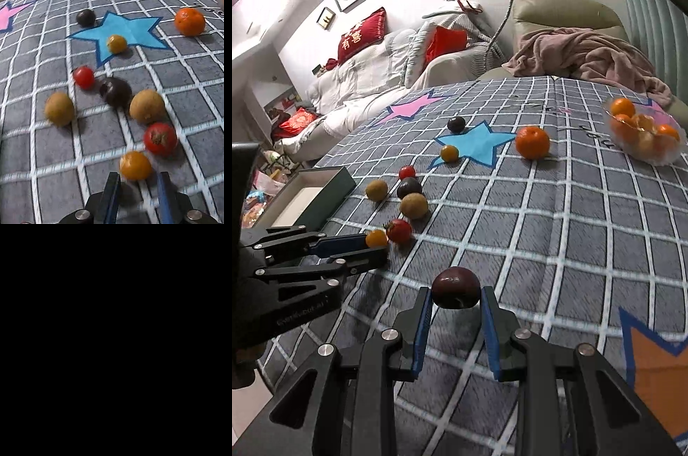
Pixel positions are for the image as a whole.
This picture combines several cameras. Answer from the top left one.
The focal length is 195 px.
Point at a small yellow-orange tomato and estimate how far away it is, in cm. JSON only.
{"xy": [135, 165], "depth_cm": 11.8}
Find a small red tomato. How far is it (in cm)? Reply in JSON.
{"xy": [84, 77], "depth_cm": 16.5}
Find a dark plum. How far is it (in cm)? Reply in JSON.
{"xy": [115, 91], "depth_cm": 14.8}
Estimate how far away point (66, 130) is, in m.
0.151
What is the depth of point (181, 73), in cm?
18.4
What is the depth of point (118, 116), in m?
0.158
